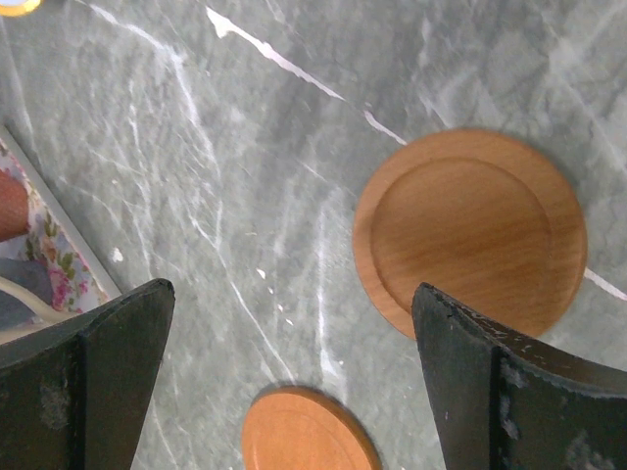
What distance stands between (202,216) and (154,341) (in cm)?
13.1

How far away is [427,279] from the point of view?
17.7 cm

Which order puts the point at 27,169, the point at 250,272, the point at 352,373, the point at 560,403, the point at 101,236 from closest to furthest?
the point at 560,403
the point at 352,373
the point at 250,272
the point at 101,236
the point at 27,169

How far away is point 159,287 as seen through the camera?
0.136 metres

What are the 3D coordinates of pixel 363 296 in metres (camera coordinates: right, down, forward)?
(0.024, 0.029, 0.201)

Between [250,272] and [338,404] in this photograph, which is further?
[250,272]

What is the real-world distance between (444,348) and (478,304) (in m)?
0.061

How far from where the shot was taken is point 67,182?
331 mm

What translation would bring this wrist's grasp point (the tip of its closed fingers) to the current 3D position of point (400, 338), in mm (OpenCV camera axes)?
(48, 29, 45)

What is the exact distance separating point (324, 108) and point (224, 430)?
0.207m

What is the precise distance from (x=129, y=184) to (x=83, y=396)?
0.728 feet

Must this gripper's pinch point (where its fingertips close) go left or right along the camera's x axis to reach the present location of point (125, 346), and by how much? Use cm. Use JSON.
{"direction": "left", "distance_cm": 4.1}

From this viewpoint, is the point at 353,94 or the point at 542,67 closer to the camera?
the point at 542,67

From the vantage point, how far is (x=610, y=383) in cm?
6.2

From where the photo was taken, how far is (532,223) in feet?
0.501

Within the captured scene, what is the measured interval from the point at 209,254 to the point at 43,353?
0.175 metres

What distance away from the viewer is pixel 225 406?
0.264 m

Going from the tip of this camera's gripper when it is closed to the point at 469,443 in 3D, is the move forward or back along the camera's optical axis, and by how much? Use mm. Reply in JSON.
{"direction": "back", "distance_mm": 53}

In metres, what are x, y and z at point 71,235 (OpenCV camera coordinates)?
(-0.181, 0.000, 0.312)

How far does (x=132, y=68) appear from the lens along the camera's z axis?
0.884 ft

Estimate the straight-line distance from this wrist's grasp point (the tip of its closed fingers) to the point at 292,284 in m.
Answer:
0.074

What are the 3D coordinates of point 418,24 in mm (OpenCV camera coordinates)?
(42, -85, 171)

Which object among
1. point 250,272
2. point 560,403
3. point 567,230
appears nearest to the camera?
point 560,403

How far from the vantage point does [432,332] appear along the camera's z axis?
124mm

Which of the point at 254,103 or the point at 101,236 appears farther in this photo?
the point at 101,236

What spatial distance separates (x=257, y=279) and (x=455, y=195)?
11.9 cm

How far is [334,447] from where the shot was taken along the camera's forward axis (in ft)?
0.704
